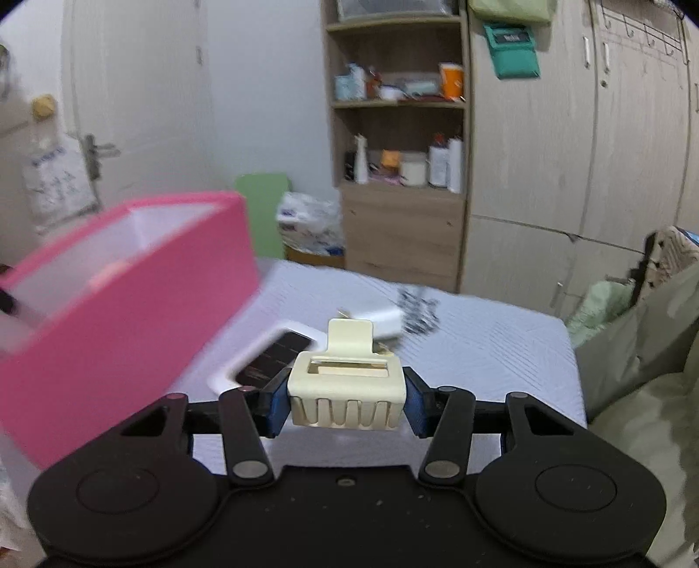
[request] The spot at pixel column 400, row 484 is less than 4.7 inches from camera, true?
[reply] yes
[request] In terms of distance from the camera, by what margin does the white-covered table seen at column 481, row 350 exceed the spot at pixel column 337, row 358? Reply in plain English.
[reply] 5.5 inches, approximately.
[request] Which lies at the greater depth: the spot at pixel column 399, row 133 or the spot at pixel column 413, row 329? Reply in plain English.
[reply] I'd go with the spot at pixel column 399, row 133.
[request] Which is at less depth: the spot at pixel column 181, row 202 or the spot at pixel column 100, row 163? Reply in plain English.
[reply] the spot at pixel column 181, row 202
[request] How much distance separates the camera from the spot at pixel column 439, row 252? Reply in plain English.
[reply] 44.4 inches or so.
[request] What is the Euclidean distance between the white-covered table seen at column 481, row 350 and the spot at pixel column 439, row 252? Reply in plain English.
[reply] Just about 35.9 inches.
